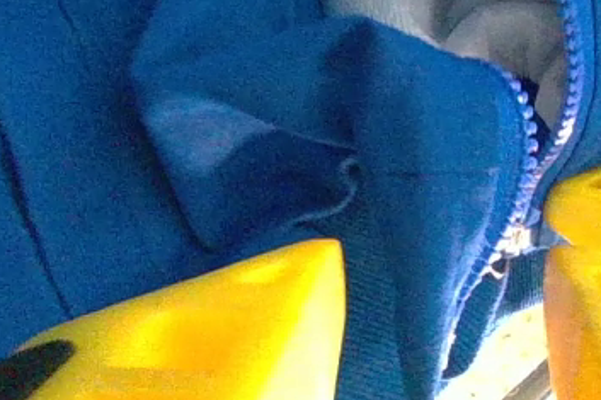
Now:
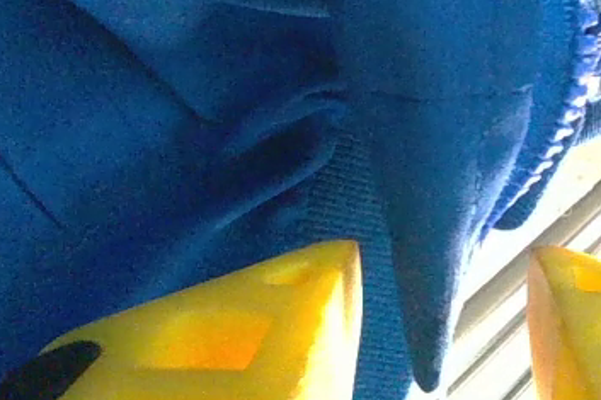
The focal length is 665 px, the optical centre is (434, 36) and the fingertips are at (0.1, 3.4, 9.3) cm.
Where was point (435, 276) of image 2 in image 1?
[427, 316]
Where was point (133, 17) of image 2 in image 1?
[183, 144]
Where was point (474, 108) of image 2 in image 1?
[457, 181]
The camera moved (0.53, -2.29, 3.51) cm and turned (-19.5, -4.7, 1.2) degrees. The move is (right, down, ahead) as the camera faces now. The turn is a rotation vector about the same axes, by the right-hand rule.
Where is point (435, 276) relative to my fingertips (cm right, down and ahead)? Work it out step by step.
In image 1: (427, 316)
Lens distortion: small
With the camera's turn undone = (427, 316) rotated by (19.5, 4.7, -1.2) degrees = (484, 75)
Parallax in y = 75 - 276 = -201 px
Pixels from centre = 75 - 36 = 39 px
Depth = (focal length × move down - pixels from centre × move ahead) / parallax = (665 × (-2.29) - 39 × 3.51) / (-201) = (-1522.85 - 136.89) / (-201) = -1659.74 / (-201) = 8.3 cm
Right of the camera = (x - centre x) × depth / focal length = (435 - 434) × 8.3 / 665 = 0.0 cm
Down from the camera = (y - centre y) × depth / focal length = (276 - 36) × 8.3 / 665 = 3.0 cm
From the fingertips = (right, down, depth) - fingertips = (0.0, 3.0, 8.3) - (0.1, 3.4, 9.3) = (-0.1, -0.4, -1.0) cm
Between the fingers? yes
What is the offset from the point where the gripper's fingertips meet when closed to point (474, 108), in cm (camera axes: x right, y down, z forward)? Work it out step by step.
In image 1: (457, 181)
Lens distortion: small
With the camera's turn undone = (457, 181) rotated by (19.5, 4.7, -1.2) degrees = (512, -49)
Parallax in y = -49 - 108 = -157 px
Pixels from centre = -49 - 36 = -85 px
Depth = (focal length × move down - pixels from centre × move ahead) / parallax = (665 × (-2.29) - (-85) × 3.51) / (-157) = (-1522.85 - (-298.35)) / (-157) = -1224.5 / (-157) = 7.8 cm
Right of the camera = (x - centre x) × depth / focal length = (474 - 434) × 7.8 / 665 = 0.5 cm
Down from the camera = (y - centre y) × depth / focal length = (108 - 36) × 7.8 / 665 = 0.8 cm
From the fingertips = (right, down, depth) - fingertips = (0.5, 0.8, 7.8) - (0.1, 3.4, 9.3) = (0.4, -2.6, -1.5) cm
Between the fingers? no
